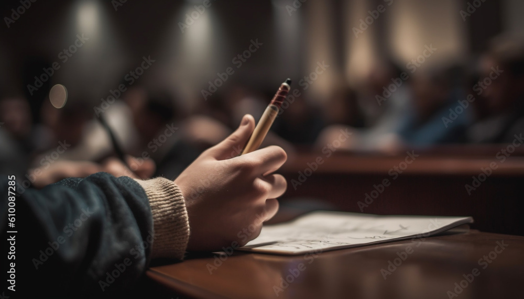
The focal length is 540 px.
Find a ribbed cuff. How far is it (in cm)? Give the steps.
Pixel: (167, 218)
Endpoints: (160, 177), (175, 258)
Size in the image = sqrt((175 - 160)^2 + (258 - 177)^2) = 82 px
True size ≈ 6.8 cm
Depth = focal length * true size / size in the image = 540 * 6.8 / 82 = 44.8 cm
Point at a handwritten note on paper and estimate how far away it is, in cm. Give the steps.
Pixel: (346, 231)
Endpoints: (239, 248), (472, 219)
Size in the image = sqrt((472 - 239)^2 + (248 - 219)^2) = 235 px
True size ≈ 23.9 cm
Depth = focal length * true size / size in the image = 540 * 23.9 / 235 = 54.9 cm
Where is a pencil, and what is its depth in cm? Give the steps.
Pixel: (267, 118)
Endpoints: (244, 154), (290, 79)
Size in the image = sqrt((290 - 244)^2 + (154 - 79)^2) = 88 px
True size ≈ 8.5 cm
Depth = focal length * true size / size in the image = 540 * 8.5 / 88 = 52.2 cm
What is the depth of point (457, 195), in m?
0.643
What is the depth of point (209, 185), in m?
0.472
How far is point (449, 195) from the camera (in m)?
0.650
